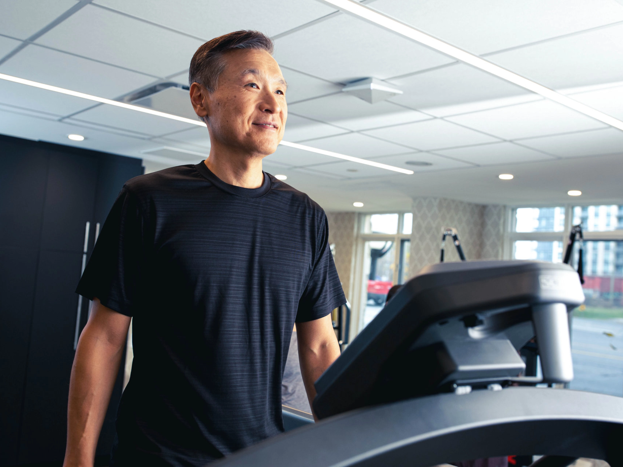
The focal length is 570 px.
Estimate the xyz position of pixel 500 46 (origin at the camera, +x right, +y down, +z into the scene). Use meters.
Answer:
(0.77, -0.76, 2.31)

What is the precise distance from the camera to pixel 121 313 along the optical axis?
87 centimetres

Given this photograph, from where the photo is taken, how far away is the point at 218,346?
2.84ft

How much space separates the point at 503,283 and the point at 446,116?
3159 millimetres

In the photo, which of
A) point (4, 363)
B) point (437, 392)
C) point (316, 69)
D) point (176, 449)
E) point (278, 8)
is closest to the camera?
point (437, 392)

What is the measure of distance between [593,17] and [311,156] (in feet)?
10.2

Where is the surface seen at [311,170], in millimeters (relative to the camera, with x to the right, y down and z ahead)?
(4, -640, 5723)

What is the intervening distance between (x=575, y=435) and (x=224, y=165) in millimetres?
679

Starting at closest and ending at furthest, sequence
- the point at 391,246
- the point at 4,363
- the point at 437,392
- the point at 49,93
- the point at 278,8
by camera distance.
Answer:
the point at 437,392 < the point at 278,8 < the point at 49,93 < the point at 4,363 < the point at 391,246

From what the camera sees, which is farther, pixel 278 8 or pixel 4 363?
pixel 4 363

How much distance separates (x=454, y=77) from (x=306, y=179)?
372 centimetres

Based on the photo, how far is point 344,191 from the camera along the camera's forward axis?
7223mm

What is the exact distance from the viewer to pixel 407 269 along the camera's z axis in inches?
340

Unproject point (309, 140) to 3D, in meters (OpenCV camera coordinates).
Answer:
(-0.02, -0.71, 4.31)

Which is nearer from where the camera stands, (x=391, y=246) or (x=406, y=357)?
(x=406, y=357)

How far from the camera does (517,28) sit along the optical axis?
2.13 meters

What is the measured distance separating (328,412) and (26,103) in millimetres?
3822

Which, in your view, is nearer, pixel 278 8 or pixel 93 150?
pixel 278 8

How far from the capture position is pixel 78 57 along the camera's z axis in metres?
2.72

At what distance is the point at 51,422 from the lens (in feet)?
15.3

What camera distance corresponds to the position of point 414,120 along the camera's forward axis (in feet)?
11.6

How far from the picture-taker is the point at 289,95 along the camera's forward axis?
10.3 feet

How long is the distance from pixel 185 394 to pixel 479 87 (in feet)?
8.03
